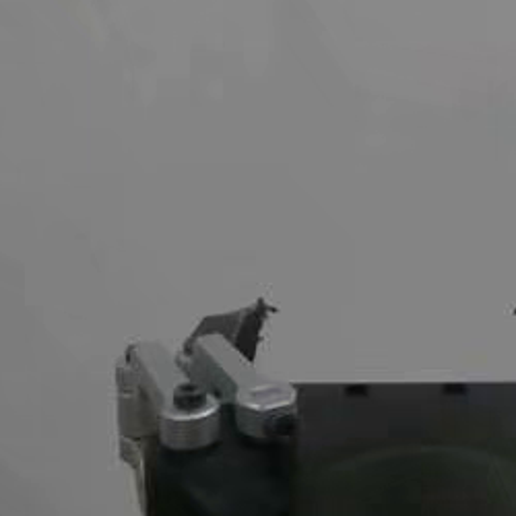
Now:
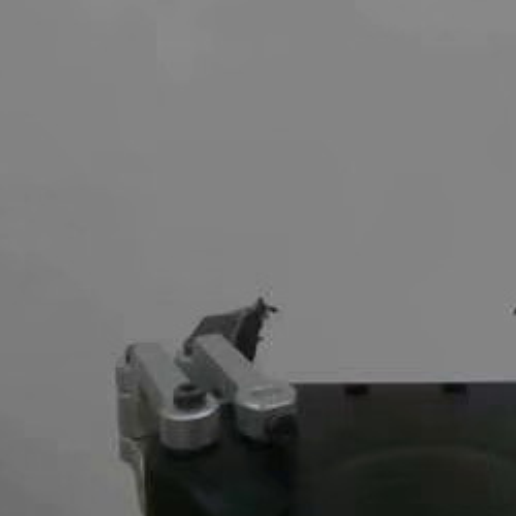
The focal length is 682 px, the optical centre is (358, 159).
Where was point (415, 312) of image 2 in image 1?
[385, 349]
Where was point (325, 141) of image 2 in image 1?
[299, 178]
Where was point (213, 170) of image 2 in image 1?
[188, 204]
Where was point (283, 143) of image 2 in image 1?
[258, 180]
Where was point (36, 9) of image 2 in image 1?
[17, 42]
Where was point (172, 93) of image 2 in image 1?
[149, 128]
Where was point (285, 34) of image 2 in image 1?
[263, 72]
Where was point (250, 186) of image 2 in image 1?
[224, 222]
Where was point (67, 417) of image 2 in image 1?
[33, 449]
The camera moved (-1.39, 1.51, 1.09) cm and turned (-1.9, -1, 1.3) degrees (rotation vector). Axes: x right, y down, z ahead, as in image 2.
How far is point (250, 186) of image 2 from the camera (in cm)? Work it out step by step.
Same point in image 1: (224, 222)
Lens distortion: small
With the camera's turn undone = (224, 222) rotated by (1.9, 1, -1.3) degrees = (238, 202)
Disparity in y = 202 - 186 = 16 px
Pixels from centre = 202 - 159 = 43 px
Depth = (focal length * move down - pixels from centre * move ahead) / disparity = (682 * 1.51 - 43 * 1.09) / 16 = (1029.82 - 46.87) / 16 = 982.95 / 16 = 61.4 cm
